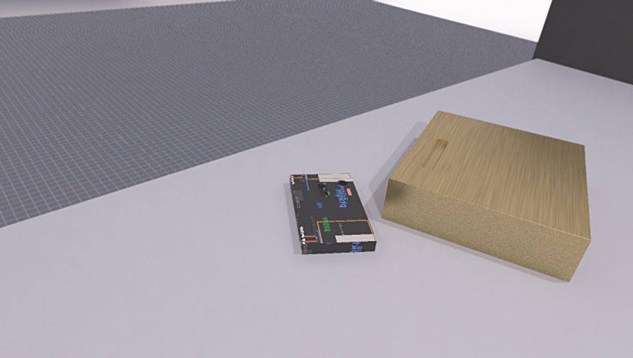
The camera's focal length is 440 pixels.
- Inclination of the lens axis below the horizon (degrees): 32
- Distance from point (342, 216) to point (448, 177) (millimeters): 117
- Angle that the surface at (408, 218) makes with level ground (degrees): 90
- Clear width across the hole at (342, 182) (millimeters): 12
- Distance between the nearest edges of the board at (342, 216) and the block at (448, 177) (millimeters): 21
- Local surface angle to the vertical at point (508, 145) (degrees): 90
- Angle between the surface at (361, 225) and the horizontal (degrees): 0
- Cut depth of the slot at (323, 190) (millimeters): 5
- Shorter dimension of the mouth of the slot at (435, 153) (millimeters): 14
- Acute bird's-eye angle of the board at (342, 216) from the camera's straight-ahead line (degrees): 11
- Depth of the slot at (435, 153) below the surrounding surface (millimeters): 6
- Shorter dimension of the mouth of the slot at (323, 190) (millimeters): 9
